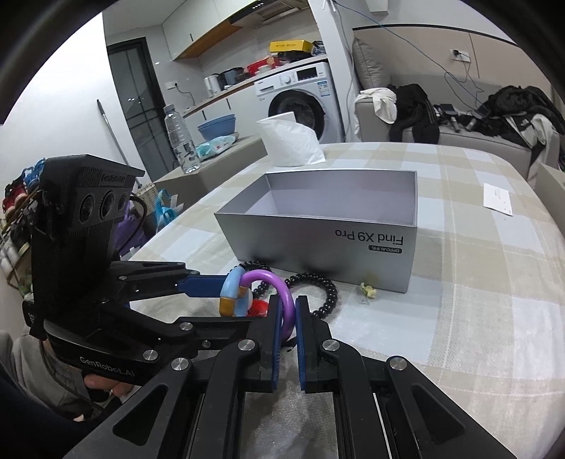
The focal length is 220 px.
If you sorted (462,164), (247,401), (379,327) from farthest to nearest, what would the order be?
(462,164), (379,327), (247,401)

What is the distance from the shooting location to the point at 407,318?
0.14 metres

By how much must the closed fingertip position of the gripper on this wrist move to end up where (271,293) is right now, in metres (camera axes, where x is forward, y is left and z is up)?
(0.064, 0.018, -0.006)

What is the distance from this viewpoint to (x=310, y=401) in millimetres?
110

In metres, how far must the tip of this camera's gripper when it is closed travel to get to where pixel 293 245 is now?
0.06

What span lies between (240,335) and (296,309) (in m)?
0.04

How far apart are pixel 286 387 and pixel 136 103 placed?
103.20 inches

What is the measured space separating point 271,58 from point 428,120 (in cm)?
150.2

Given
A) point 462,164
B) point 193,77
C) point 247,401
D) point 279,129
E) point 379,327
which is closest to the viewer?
point 247,401

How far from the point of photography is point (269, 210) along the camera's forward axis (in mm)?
283

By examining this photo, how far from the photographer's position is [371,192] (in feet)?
0.70

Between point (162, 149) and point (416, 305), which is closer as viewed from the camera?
point (416, 305)

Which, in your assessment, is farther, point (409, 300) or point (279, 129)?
point (279, 129)

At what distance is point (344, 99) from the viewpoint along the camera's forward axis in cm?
117.1

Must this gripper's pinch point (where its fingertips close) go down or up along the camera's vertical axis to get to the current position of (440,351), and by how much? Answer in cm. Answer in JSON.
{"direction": "down", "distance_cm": 3.4}

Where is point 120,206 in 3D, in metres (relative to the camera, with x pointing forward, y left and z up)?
(0.122, 0.123, 0.029)

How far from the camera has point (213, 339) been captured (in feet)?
0.33

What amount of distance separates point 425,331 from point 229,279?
138 mm

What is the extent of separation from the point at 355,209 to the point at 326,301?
122 mm

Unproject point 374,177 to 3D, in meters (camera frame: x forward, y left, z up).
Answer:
(0.202, -0.086, 0.069)

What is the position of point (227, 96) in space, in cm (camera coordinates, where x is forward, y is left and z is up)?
(158.2, 55.9, 135.0)

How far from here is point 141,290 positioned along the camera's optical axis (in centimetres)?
13.6

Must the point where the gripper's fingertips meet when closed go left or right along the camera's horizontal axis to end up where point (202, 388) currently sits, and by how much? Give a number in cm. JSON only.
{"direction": "left", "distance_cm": 3.2}

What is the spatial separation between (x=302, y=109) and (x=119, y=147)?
1341 mm

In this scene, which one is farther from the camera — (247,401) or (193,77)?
(193,77)

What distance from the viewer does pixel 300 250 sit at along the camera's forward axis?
182mm

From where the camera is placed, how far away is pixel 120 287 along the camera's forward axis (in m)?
0.12
